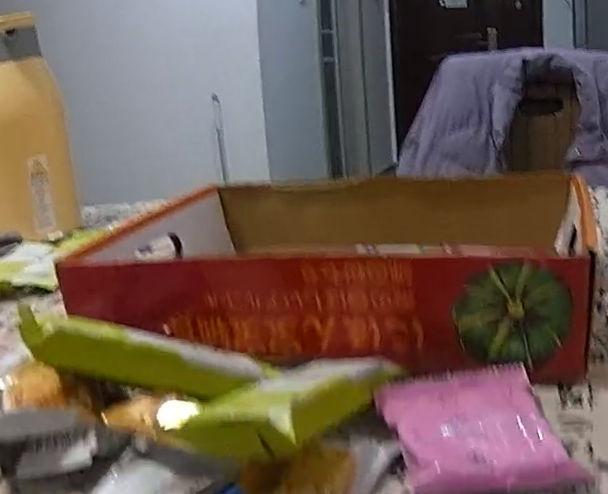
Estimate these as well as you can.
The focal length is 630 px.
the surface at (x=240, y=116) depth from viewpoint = 120 inches
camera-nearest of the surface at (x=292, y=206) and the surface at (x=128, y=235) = The surface at (x=128, y=235)
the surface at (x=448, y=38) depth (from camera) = 183 inches
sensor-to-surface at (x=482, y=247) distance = 20 inches
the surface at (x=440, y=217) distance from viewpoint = 20 inches
